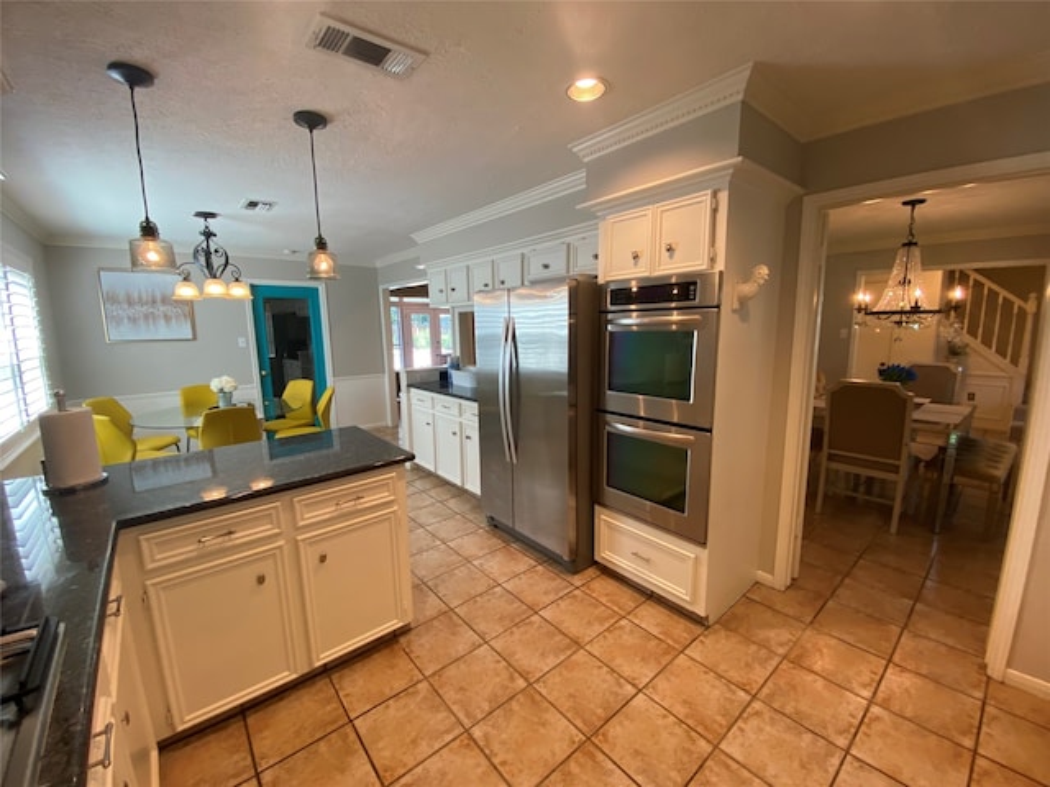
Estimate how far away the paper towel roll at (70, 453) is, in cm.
162.4
